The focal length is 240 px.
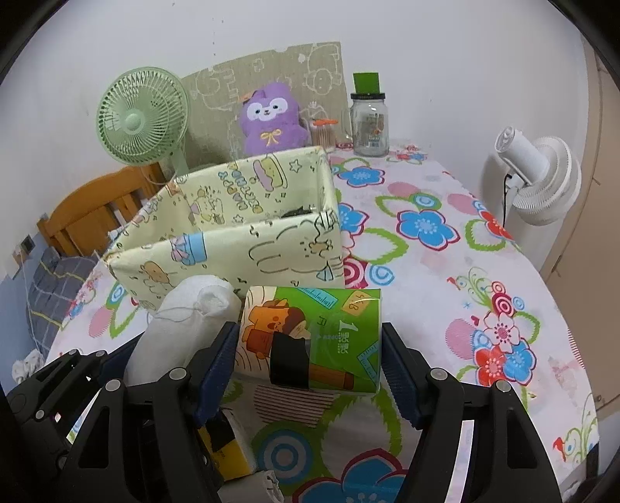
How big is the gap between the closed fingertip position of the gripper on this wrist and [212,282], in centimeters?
6.2

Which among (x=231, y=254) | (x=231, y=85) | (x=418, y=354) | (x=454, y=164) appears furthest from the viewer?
(x=454, y=164)

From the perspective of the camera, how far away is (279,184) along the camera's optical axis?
0.26 m

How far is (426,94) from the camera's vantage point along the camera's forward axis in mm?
445

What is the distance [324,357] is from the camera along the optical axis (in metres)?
0.10

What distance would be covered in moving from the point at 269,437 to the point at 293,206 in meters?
0.24

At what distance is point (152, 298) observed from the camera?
0.577ft

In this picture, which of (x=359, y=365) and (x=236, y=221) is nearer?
(x=359, y=365)

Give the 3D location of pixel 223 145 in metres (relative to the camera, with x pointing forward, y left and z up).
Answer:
(0.558, 0.229, 0.323)

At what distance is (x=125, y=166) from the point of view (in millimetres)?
542

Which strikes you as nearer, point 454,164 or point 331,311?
point 331,311

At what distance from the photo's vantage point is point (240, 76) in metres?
0.43

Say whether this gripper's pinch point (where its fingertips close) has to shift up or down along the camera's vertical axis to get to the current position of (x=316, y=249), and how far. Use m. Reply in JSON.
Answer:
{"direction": "up", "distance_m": 0.046}

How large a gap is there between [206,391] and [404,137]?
67.3 centimetres

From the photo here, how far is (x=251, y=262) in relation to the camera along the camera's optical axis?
14.8 centimetres

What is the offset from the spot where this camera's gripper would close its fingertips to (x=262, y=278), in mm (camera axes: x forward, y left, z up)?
(30, 32, 27)

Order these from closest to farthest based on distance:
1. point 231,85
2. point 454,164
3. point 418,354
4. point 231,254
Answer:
point 418,354 < point 231,254 < point 231,85 < point 454,164

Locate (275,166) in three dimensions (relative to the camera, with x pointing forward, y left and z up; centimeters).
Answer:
(24.8, 3.6, 10.9)

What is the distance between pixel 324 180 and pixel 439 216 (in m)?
0.20

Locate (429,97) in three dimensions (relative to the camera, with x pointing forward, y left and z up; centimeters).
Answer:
(44.9, -31.6, 43.8)

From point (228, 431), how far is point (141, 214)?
0.709 ft

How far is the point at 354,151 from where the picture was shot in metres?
0.47

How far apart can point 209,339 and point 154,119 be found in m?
0.43

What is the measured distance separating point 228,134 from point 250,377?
61.8 centimetres

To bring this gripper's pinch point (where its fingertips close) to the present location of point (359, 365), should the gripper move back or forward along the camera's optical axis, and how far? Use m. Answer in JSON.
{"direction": "back", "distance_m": 0.037}

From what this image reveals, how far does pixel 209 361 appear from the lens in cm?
8.1

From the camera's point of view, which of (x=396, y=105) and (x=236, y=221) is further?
(x=396, y=105)
